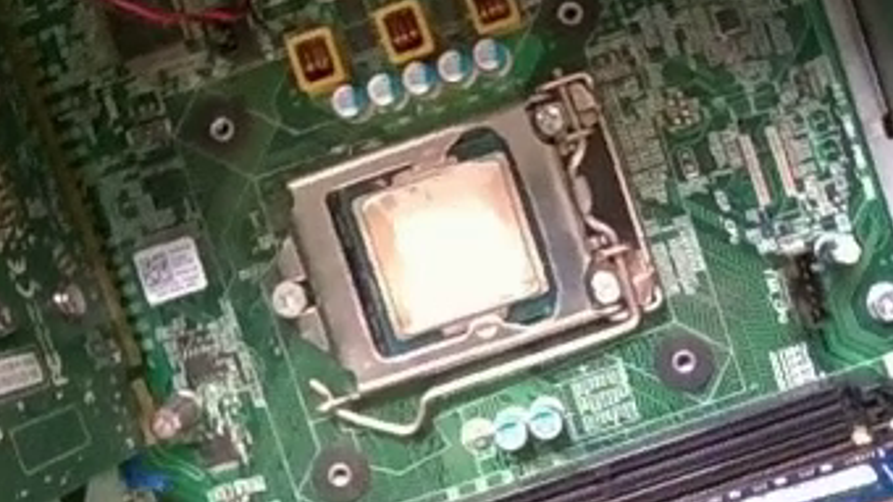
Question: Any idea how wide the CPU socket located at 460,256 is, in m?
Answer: 0.051

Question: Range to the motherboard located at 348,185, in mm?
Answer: 208

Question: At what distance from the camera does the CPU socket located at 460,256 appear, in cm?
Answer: 20.8

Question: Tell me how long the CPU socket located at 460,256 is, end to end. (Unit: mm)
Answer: 73

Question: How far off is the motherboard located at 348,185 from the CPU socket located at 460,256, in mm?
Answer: 27

